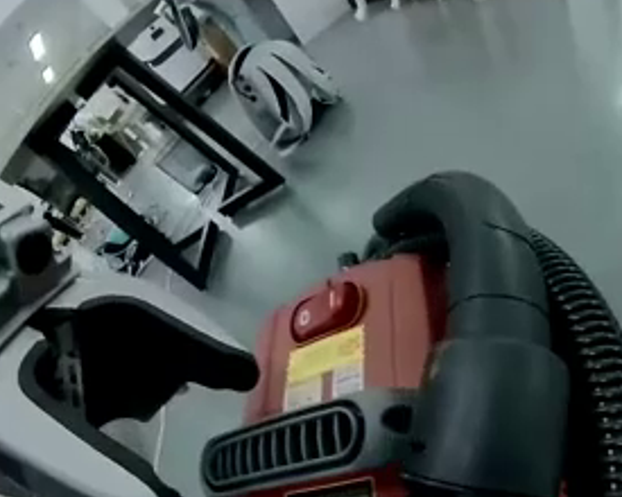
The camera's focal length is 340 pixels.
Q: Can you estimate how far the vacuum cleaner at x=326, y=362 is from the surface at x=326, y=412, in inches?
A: 2.9 in.
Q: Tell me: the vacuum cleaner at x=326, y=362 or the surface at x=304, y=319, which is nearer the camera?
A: The vacuum cleaner at x=326, y=362.
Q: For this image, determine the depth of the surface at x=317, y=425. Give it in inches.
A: 5.3 in.
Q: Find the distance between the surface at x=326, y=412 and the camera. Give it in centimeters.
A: 13.4 cm.
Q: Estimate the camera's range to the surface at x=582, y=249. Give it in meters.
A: 0.532 m.
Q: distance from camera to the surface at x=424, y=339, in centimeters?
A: 17.0 cm.
